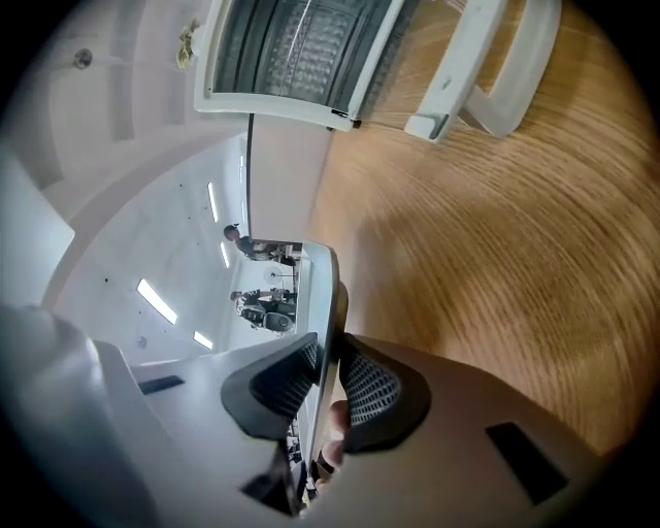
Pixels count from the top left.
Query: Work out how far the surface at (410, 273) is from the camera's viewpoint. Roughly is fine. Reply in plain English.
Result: The surface at (410, 273) sits about 5in away.
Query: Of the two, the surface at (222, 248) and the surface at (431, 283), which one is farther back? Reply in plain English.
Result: Probably the surface at (222, 248).
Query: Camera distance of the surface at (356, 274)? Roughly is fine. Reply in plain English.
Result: 9in.
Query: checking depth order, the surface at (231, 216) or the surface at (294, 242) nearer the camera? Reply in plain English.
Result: The closer one is the surface at (294, 242).
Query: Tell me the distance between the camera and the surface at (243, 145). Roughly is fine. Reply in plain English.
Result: 133in, roughly.
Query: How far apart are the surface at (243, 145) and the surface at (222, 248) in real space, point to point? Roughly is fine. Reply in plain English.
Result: Roughly 135in in a straight line.
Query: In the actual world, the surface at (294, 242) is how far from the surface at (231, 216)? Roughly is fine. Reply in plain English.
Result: Around 208in.
